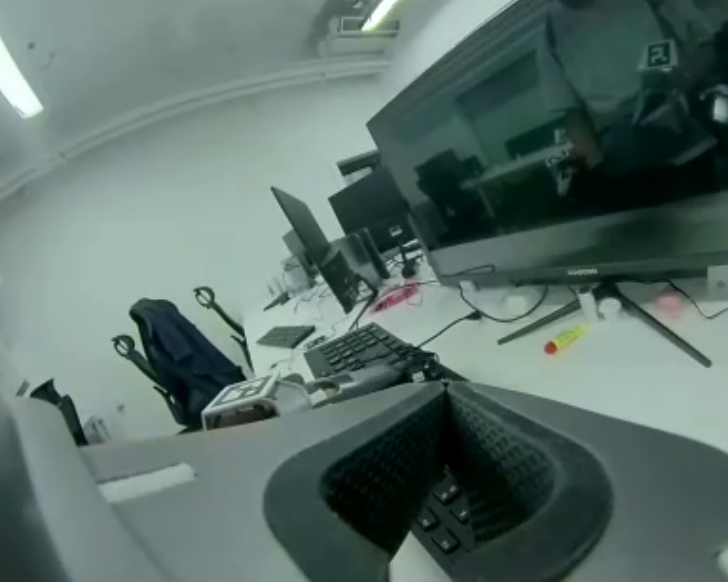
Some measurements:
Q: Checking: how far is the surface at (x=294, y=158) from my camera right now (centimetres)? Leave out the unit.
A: 332.0
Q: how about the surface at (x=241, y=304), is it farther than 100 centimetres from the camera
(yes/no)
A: yes
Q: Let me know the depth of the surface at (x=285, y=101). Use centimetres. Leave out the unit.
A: 319.9
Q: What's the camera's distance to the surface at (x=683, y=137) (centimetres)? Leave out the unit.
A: 13.8
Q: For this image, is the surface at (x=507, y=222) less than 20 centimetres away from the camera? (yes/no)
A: no
